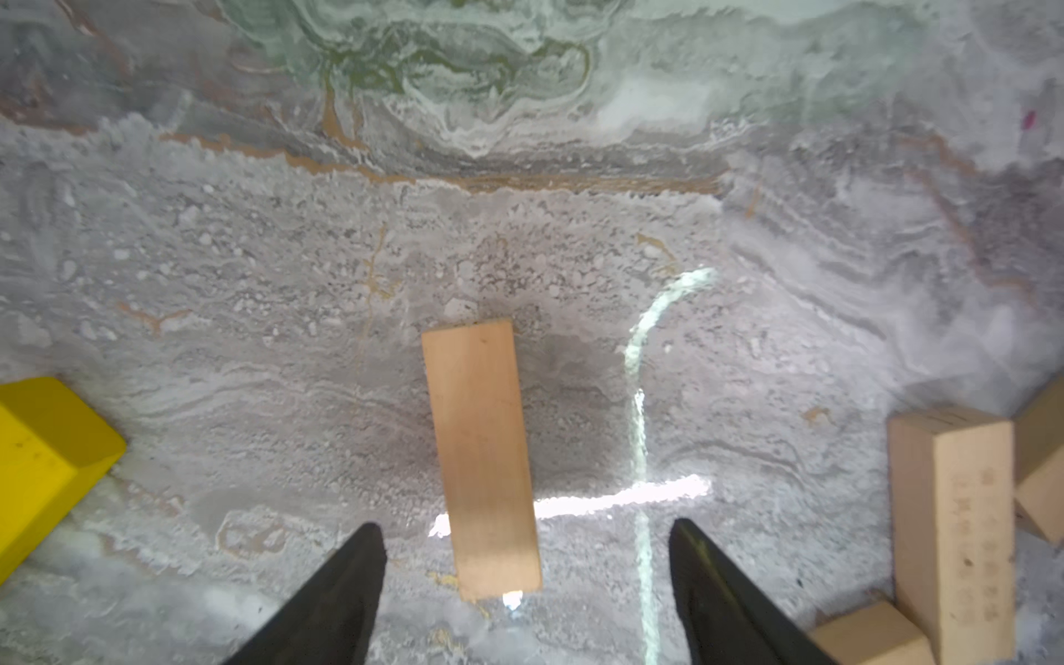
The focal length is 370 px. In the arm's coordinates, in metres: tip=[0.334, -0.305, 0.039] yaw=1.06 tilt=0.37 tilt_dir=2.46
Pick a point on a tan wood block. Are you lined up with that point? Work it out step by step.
Tan wood block: pixel (479, 455)
Going straight down, the gripper lands at: (525, 512)
Offset right in the image ≈ -0.013 m
Offset up in the image ≈ 0.017 m
Image right, in the arm's axes = (cos(yaw), sin(yaw)) = (cos(1.06), sin(1.06)) = (0.489, 0.872)
Image up, in the arm's axes = (-sin(yaw), cos(yaw)) = (-0.872, 0.489)
Move = offset right × image right + offset up × image up = -0.013 × (0.489, 0.872) + 0.017 × (-0.872, 0.489) = (-0.021, -0.003) m
Target = tip + move = (0.334, -0.305) + (-0.021, -0.003) = (0.313, -0.308) m
Length of the move = √((-0.021)² + (-0.003)²) = 0.021 m
Lined up (within 0.02 m)? 0.021 ≥ 0.02, so no
